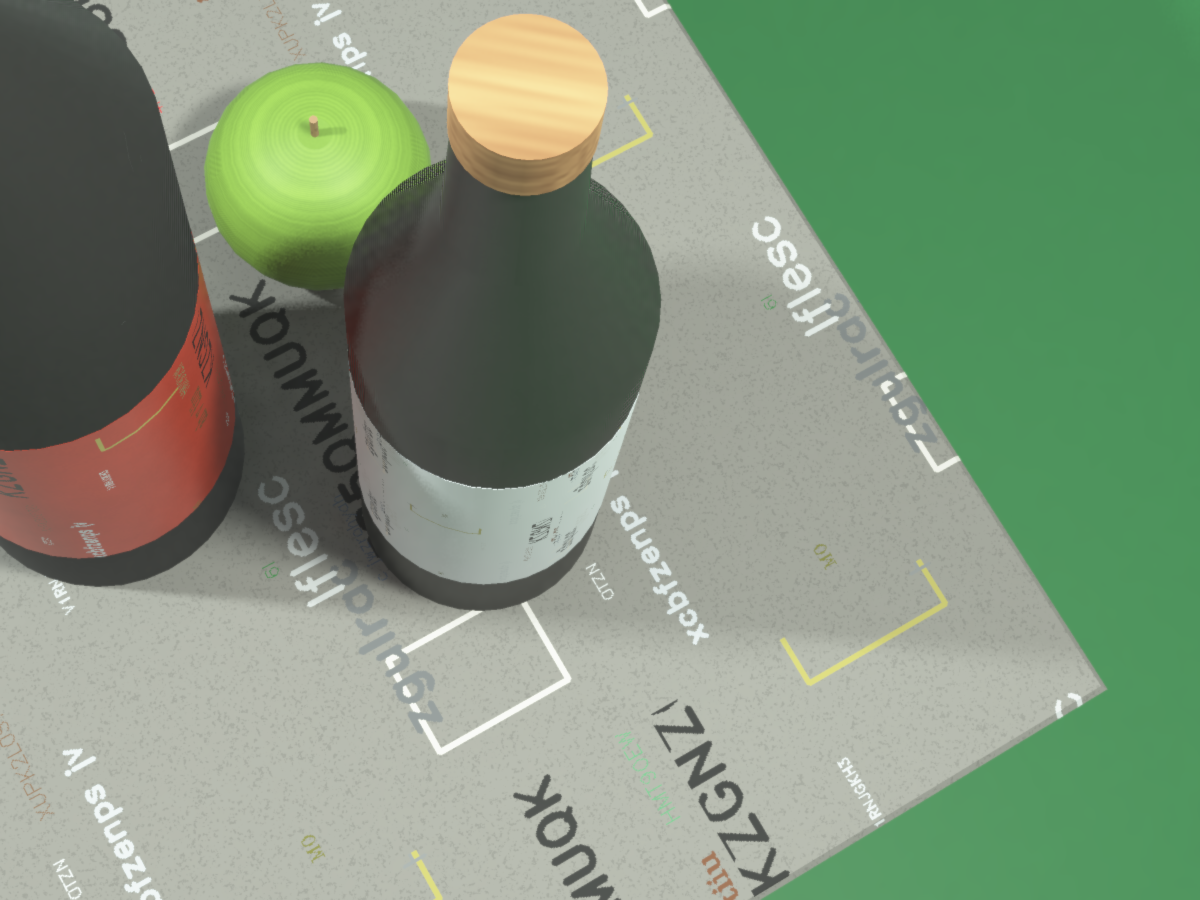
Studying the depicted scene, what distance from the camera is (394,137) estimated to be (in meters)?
0.659

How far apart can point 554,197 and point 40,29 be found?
0.111m

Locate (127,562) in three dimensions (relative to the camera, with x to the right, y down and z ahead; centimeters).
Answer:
(-14.3, 3.4, 64.8)

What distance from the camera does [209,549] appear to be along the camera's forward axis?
67.8cm

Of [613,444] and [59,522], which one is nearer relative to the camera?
[613,444]

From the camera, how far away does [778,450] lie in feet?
2.308

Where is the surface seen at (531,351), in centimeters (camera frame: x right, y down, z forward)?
(-1.5, -2.2, 47.7)

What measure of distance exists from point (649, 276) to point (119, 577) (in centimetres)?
23.7

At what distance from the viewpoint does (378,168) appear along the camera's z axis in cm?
65.4

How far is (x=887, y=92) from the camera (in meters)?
1.532

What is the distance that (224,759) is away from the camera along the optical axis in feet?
2.168

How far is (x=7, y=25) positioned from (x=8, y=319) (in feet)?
0.204

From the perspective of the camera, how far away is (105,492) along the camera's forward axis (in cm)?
57.4

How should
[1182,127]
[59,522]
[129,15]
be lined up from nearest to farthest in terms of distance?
[59,522] < [129,15] < [1182,127]

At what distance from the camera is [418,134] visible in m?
0.672

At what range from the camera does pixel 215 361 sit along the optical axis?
0.588m

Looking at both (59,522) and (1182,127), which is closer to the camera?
(59,522)

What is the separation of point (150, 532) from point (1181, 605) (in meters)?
0.974

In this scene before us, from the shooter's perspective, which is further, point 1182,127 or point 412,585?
point 1182,127

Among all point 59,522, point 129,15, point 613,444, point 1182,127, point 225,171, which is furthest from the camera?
point 1182,127

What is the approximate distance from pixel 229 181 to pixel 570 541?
0.153 meters

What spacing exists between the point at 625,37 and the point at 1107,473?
0.817m

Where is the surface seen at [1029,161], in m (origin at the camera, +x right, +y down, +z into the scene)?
(0.306, -0.205, 1.527)
